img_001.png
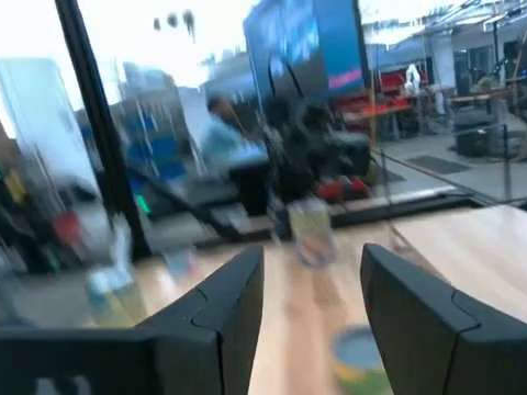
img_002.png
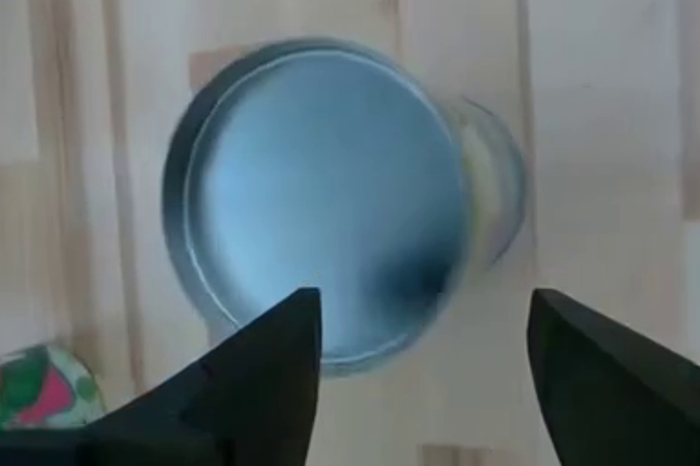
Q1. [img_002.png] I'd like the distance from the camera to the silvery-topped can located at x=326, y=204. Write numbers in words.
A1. Five inches.

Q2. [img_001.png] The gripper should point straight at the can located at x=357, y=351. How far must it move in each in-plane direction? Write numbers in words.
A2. Right by three inches, down by eight inches.

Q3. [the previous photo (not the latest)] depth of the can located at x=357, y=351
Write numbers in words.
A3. Fourteen inches.

